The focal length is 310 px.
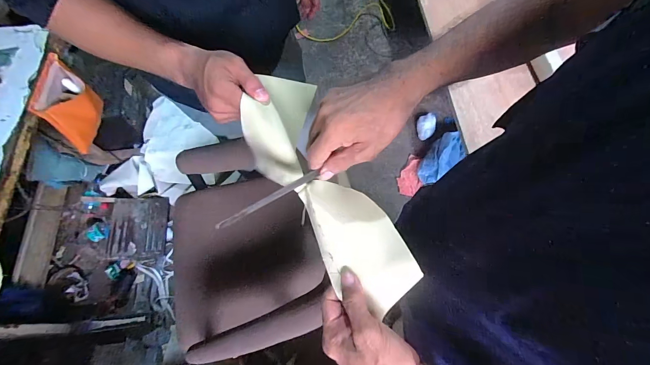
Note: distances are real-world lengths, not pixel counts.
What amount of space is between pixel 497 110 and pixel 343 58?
125.8 centimetres

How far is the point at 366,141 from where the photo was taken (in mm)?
318

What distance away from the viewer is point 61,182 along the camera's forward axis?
2.975ft

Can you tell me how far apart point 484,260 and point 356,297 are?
12.4 centimetres

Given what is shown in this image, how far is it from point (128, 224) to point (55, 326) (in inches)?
17.14

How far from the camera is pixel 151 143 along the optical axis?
1.41m

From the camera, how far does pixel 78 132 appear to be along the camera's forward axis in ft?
2.95

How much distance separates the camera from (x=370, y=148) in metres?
0.32

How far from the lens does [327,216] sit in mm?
344

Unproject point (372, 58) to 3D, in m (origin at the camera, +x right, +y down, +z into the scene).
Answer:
(0.283, -0.738, 1.819)

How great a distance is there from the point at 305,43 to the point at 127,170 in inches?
46.61

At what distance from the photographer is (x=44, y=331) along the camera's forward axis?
44.30 inches

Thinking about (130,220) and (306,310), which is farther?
(130,220)

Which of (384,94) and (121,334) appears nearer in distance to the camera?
(384,94)

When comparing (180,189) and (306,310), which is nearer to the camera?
(306,310)

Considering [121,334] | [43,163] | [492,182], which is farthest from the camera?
[121,334]

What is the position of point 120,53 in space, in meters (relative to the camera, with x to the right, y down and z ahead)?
(-0.283, -0.179, 0.424)

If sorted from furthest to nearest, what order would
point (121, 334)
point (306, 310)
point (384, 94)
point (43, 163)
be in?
1. point (121, 334)
2. point (43, 163)
3. point (306, 310)
4. point (384, 94)

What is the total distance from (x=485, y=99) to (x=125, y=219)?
1.45 m

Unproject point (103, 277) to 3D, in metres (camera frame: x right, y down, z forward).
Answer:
(-0.975, 0.417, 1.348)

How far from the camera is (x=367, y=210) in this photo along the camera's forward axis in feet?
1.16

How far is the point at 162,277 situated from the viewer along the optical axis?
1.34 m

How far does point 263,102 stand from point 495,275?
1.028 feet
